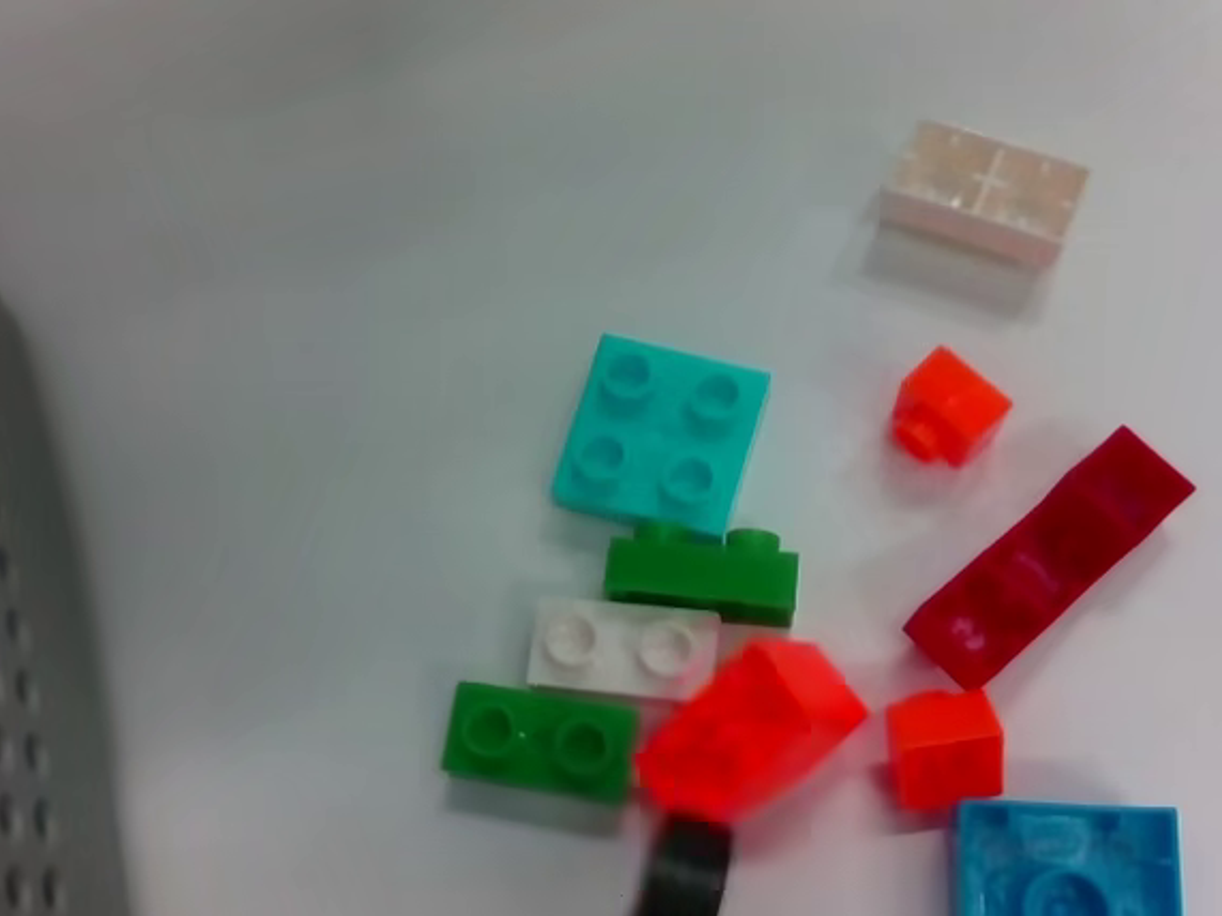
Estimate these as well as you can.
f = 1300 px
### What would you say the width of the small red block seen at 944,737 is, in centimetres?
1.7 centimetres

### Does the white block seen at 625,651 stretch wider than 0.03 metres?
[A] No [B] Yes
A

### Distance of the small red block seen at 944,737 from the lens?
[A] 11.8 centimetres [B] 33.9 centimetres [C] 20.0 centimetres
C

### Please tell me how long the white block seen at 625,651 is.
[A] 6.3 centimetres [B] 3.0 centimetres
B

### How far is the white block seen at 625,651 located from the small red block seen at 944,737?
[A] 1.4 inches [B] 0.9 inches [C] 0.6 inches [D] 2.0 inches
D

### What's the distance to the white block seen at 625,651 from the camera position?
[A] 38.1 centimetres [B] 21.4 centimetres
B

